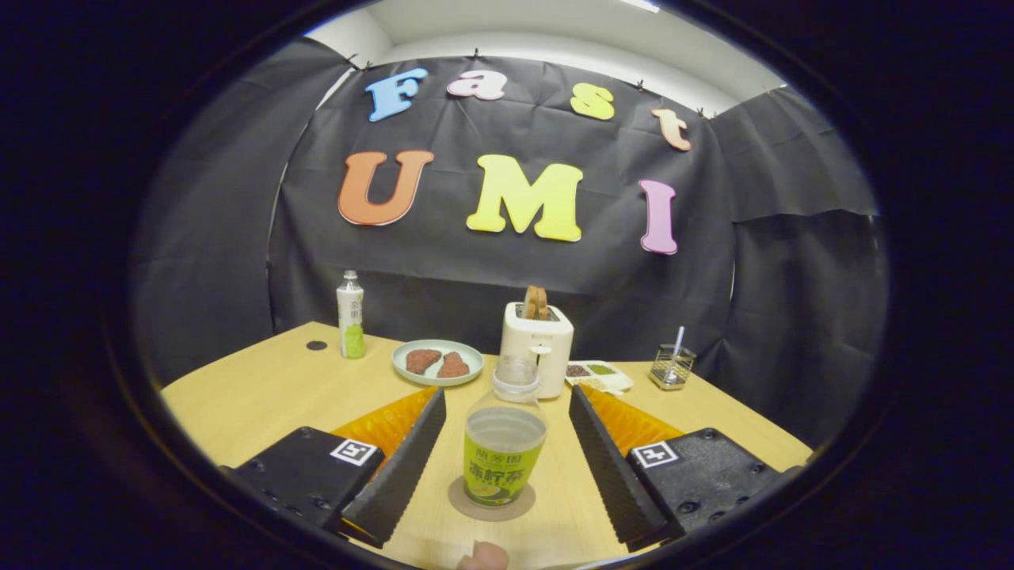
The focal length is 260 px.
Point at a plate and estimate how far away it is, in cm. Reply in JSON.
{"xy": [428, 378], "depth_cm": 41.5}
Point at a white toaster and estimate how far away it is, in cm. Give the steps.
Pixel: (536, 339)
Opposite edges: (501, 347), (569, 354)
Apparent size = sqrt((569 - 501)^2 + (354 - 347)^2) = 68 px
Real size: about 11.6 cm
Distance = focal length * real size / apparent size = 260 * 11.6 / 68 = 44.4 cm
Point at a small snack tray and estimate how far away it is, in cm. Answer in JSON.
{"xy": [592, 373], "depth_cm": 53.7}
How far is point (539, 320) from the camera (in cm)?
48.3
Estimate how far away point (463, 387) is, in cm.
45.3
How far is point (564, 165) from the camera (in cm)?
72.5
